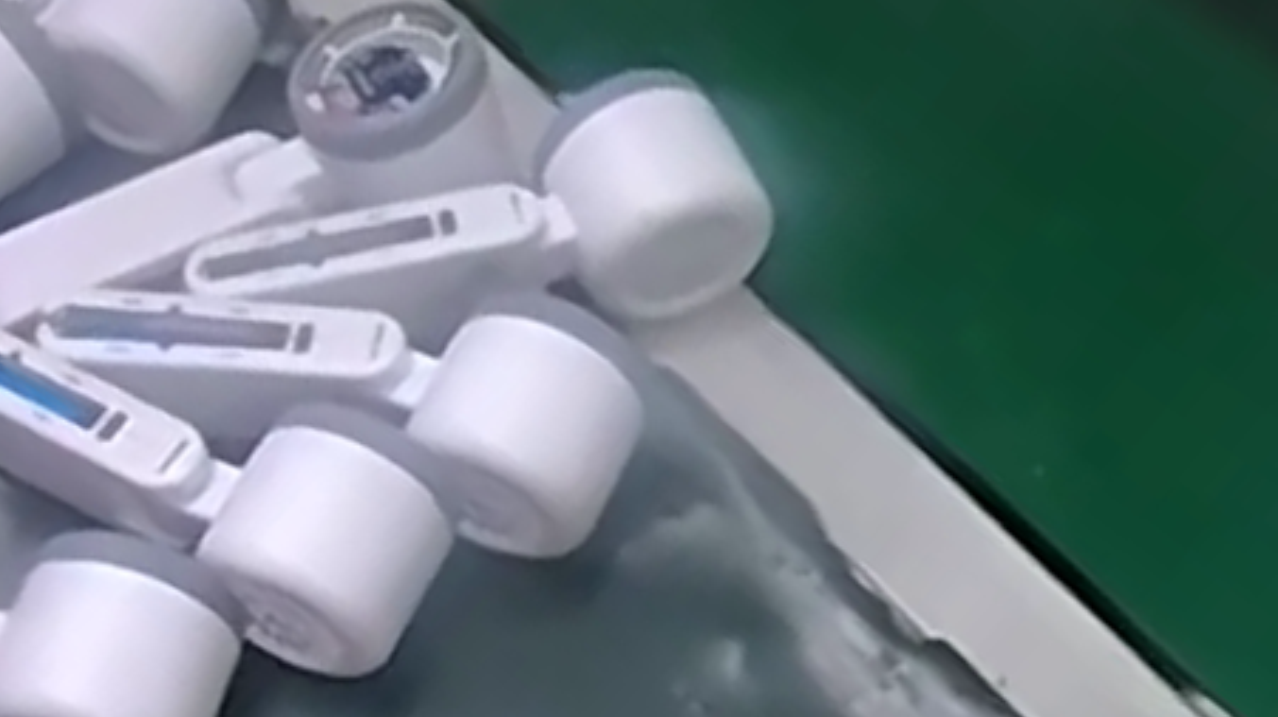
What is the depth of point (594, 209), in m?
0.539
